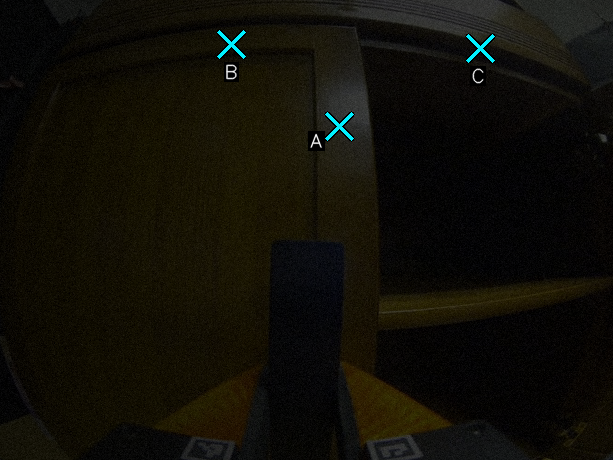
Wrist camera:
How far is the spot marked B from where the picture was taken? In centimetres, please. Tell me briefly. That's 15.7 centimeters.
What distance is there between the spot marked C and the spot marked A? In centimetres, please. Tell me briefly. ~17.5 centimeters
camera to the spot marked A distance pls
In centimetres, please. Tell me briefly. About 15.2 centimeters from the camera.
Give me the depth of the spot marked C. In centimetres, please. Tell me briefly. I'd say 17.5 centimeters.
